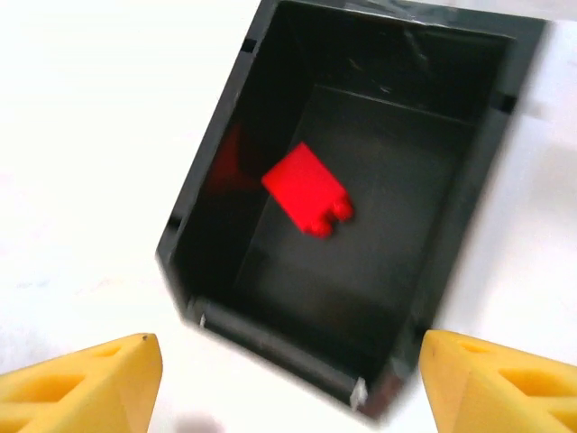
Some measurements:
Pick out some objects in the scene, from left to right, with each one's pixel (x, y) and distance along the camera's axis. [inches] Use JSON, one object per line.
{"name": "red toy block", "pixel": [309, 194], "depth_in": 7.7}
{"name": "black plastic bin", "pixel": [410, 106], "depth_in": 8.4}

